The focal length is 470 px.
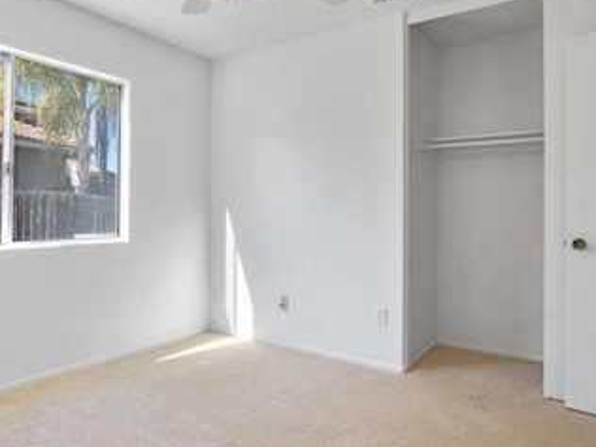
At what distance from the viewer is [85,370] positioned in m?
3.42

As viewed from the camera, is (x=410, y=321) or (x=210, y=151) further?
(x=210, y=151)

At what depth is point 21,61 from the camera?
10.4ft

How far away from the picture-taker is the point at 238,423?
2594 millimetres

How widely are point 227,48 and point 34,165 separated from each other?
179 cm

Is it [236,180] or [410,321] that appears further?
[236,180]

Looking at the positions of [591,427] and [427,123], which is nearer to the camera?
[591,427]

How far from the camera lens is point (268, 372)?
132 inches

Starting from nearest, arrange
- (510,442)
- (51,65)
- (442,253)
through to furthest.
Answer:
(510,442)
(51,65)
(442,253)

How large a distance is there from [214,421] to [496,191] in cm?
267

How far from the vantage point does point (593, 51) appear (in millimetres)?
2508

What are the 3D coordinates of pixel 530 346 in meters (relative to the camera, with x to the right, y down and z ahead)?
(1.79, 0.93, 3.59)

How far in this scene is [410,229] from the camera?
3432mm

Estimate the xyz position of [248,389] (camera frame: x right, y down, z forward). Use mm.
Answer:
(-306, 1041, 3055)

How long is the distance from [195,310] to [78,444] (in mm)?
1994

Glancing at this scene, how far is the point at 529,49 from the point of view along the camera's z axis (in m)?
3.52

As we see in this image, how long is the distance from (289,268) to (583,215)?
219cm

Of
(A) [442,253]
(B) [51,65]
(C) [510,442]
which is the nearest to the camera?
(C) [510,442]

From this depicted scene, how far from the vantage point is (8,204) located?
123 inches

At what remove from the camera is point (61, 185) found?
3.45 metres

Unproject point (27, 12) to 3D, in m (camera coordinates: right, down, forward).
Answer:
(-1.71, -1.35, 3.05)

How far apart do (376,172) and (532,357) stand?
1843 millimetres

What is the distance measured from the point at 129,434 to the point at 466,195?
294 centimetres
